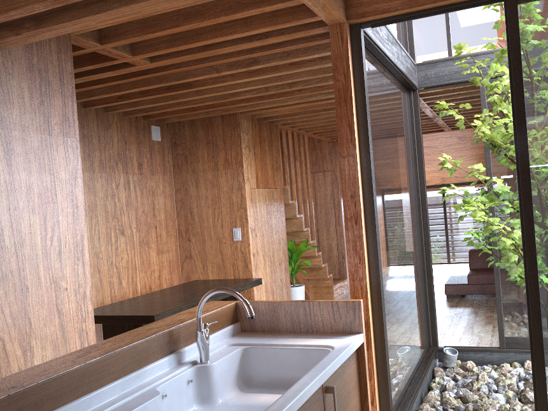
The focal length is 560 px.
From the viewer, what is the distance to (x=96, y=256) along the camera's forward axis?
473 cm

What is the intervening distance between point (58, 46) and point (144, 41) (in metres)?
0.66

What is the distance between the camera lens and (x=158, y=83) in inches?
161

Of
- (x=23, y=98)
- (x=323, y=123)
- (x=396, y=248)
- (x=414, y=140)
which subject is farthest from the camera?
(x=323, y=123)

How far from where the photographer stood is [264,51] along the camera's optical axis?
137 inches

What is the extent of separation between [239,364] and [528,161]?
5.51 ft

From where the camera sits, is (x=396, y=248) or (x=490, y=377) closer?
(x=396, y=248)

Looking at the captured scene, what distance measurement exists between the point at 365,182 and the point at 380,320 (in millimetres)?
754

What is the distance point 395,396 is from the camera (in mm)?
3515

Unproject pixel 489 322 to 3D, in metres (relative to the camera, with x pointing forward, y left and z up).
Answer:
(5.76, -2.21, -1.20)

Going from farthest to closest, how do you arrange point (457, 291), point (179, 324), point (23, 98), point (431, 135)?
point (431, 135) > point (457, 291) > point (23, 98) > point (179, 324)

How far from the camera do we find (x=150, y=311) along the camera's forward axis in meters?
3.74

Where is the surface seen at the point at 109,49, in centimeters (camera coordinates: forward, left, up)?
(317, 92, 87)

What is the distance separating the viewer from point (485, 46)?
379cm

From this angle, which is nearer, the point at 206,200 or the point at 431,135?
the point at 206,200

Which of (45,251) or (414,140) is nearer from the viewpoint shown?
(45,251)

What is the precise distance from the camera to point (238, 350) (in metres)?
2.19

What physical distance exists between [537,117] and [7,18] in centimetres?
235

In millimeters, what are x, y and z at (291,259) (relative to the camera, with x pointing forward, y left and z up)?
(6832, -208, -660)

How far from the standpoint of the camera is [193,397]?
1.96 meters

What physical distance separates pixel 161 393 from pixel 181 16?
75.5 inches

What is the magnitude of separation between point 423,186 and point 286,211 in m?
2.29

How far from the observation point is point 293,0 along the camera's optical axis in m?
2.66
